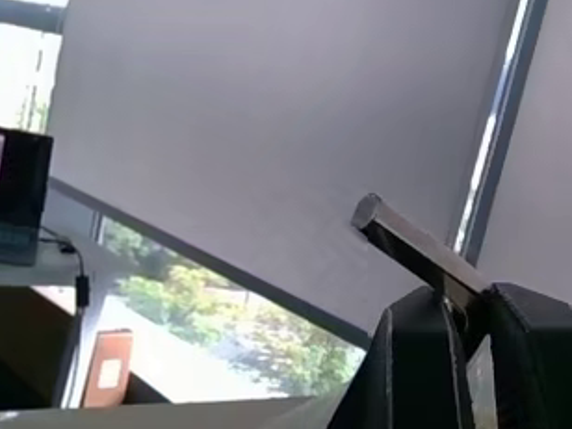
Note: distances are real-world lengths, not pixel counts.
> How far do you reckon the spot at pixel [459, 145] is from the spot at pixel [546, 366]? A rough figure will do. Spell it out.
Ninety-one centimetres
> Which is closer to where the photo was taken from, the spot at pixel [546, 366] or the spot at pixel [511, 266]?
The spot at pixel [546, 366]
> depth of the spot at pixel [459, 145]
A rough figure will do. Spell it out.
Ninety-five centimetres
